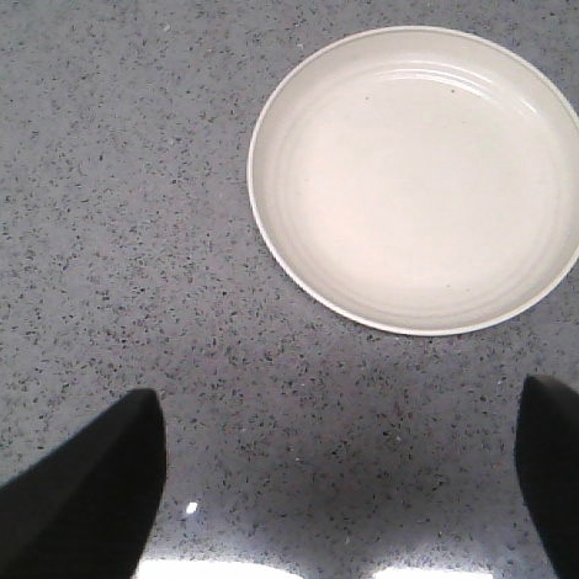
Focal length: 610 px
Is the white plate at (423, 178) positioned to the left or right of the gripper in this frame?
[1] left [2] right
2

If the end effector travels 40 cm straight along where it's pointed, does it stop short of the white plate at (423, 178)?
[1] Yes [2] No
2

